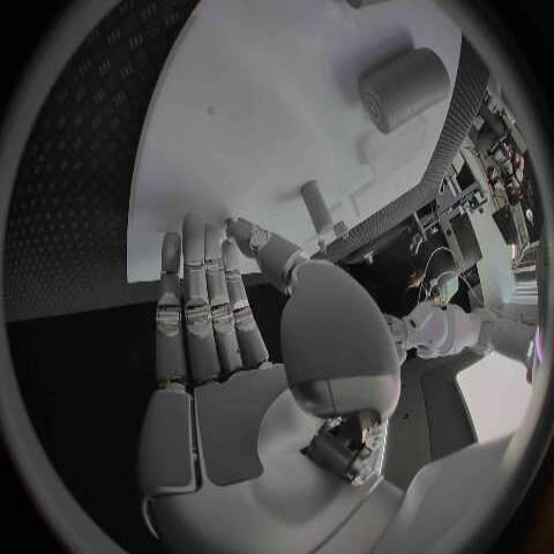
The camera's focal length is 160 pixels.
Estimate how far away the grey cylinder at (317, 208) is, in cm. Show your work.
Physical span ≈ 3.9 cm
Edge pixels: (307, 183), (326, 231)
Span in the image = √((326 - 307)² + (231 - 183)²) = 52 px
Depth = focal length × physical span / span in the image = 160 × 3.9 / 52 = 12.0 cm
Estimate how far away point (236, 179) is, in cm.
10.2
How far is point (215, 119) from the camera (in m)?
0.06
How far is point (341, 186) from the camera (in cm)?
16.6
